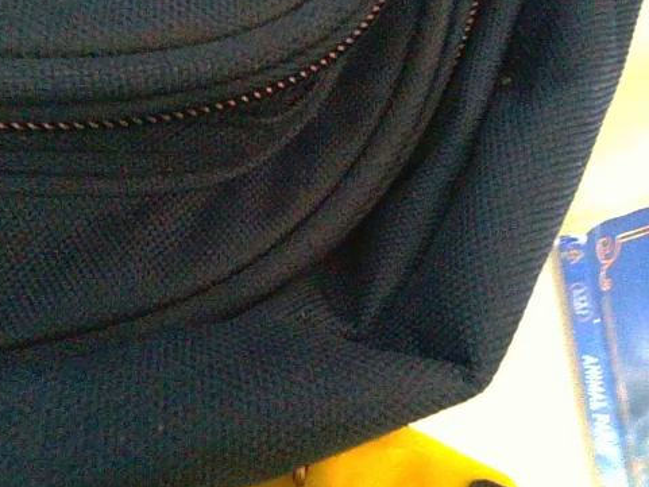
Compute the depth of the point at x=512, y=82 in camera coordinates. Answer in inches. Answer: I'd estimate 4.9 inches.
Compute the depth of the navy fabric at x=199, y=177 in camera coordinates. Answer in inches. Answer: I'd estimate 4.3 inches.
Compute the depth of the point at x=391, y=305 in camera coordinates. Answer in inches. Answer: I'd estimate 4.3 inches.
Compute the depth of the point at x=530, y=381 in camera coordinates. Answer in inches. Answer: I'd estimate 7.2 inches.
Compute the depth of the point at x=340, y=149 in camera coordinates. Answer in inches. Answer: I'd estimate 4.7 inches.
